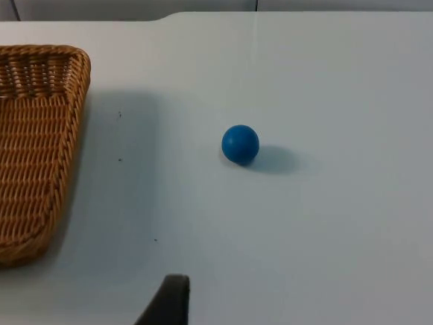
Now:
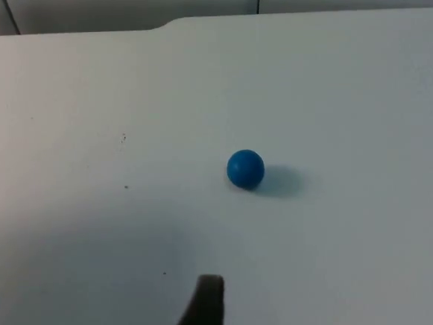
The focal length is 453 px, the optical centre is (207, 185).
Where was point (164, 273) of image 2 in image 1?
[154, 240]
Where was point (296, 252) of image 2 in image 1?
[289, 225]
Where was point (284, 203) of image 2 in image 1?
[278, 180]
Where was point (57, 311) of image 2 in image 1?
[42, 273]
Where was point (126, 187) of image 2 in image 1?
[119, 160]
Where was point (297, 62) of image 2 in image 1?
[294, 54]
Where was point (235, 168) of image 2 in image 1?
[230, 142]
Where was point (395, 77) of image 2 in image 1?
[389, 71]
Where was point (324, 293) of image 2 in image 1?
[316, 263]
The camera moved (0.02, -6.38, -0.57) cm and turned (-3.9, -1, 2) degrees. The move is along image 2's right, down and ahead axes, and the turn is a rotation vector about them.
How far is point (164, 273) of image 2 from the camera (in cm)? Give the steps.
In image 1: (154, 240)
Lens distortion: small
Without the rotation = (154, 240) rotated by (3.9, 1, -2) degrees = (164, 211)
Parallax in y = 211 - 273 = -62 px
Pixels from centre = 211 - 185 = 26 px
Depth = (focal length * move down - pixels from centre * move ahead) / parallax = (453 * (-6.38) - 26 * (-0.57)) / (-62) = (-2890.14 - (-14.82)) / (-62) = -2875.32 / (-62) = 46.4 cm
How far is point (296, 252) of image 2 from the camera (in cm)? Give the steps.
In image 1: (289, 225)
Lens distortion: small
Without the rotation = (289, 225) rotated by (3.9, 1, -2) degrees = (298, 191)
Parallax in y = 191 - 252 = -61 px
Pixels from centre = 191 - 185 = 6 px
Depth = (focal length * move down - pixels from centre * move ahead) / parallax = (453 * (-6.38) - 6 * (-0.57)) / (-61) = (-2890.14 - (-3.42)) / (-61) = -2886.72 / (-61) = 47.3 cm
